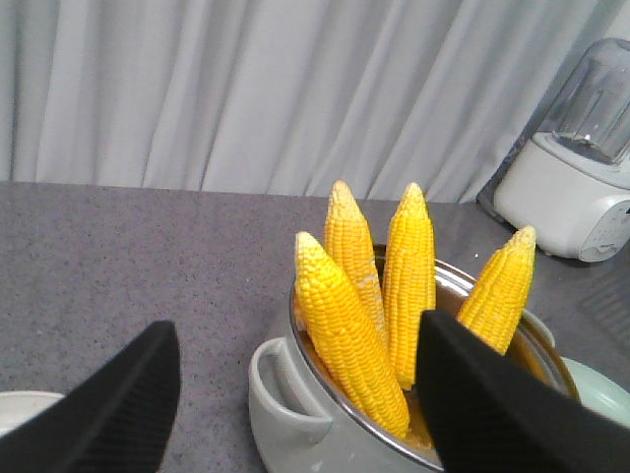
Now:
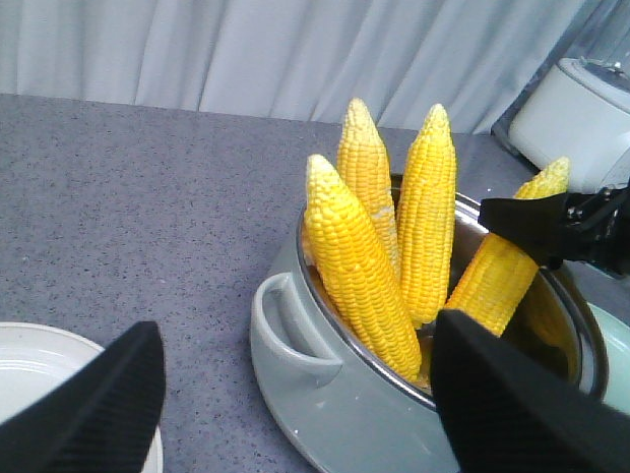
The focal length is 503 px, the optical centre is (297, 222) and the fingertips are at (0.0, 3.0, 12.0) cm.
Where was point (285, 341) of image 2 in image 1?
[279, 401]
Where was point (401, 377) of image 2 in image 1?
[391, 435]
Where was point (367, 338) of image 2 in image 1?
[356, 397]
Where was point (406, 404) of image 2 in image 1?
[398, 461]
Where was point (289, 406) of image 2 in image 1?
[286, 468]
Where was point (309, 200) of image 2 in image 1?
[298, 272]
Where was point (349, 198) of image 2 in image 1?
[333, 269]
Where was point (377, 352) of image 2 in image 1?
[366, 411]
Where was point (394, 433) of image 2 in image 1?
out of view
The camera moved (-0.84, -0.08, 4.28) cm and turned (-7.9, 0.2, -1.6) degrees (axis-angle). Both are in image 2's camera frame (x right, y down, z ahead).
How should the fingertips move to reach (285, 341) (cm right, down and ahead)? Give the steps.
Same point in image 1: (279, 401)
Lens distortion: small
Without the rotation = (279, 401) rotated by (7.9, -0.2, 1.6) degrees = (274, 326)
Disparity in y = 326 - 341 = -15 px
Pixels from centre = 326 - 222 = 104 px
Depth = (focal length * move down - pixels from centre * move ahead) / disparity = (503 * (-0.08) - 104 * 4.28) / (-15) = (-40.24 - 445.12) / (-15) = -485.36 / (-15) = 32.4 cm
Right of the camera = (x - centre x) * depth / focal length = (285 - 297) * 32.4 / 503 = -0.8 cm
Down from the camera = (y - centre y) * depth / focal length = (341 - 222) * 32.4 / 503 = 7.7 cm
From the fingertips = (right, down, depth) - fingertips = (-0.8, 7.7, 32.4) - (0.0, 3.0, 12.0) = (-0.8, 4.7, 20.4) cm
Between the fingers? no
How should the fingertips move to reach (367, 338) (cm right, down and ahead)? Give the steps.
Same point in image 1: (356, 397)
Lens distortion: small
Without the rotation = (356, 397) rotated by (7.9, -0.2, 1.6) degrees = (348, 324)
Disparity in x = 348 - 367 = -19 px
Pixels from centre = 348 - 297 = 51 px
Depth = (focal length * move right - pixels from centre * move ahead) / disparity = (503 * (-0.84) - 51 * 4.28) / (-19) = (-422.52 - 218.28) / (-19) = -640.8 / (-19) = 33.7 cm
Right of the camera = (x - centre x) * depth / focal length = (367 - 297) * 33.7 / 503 = 4.7 cm
Down from the camera = (y - centre y) * depth / focal length = (338 - 222) * 33.7 / 503 = 7.8 cm
From the fingertips = (right, down, depth) - fingertips = (4.7, 7.8, 33.7) - (0.0, 3.0, 12.0) = (4.7, 4.8, 21.7) cm
Between the fingers? no
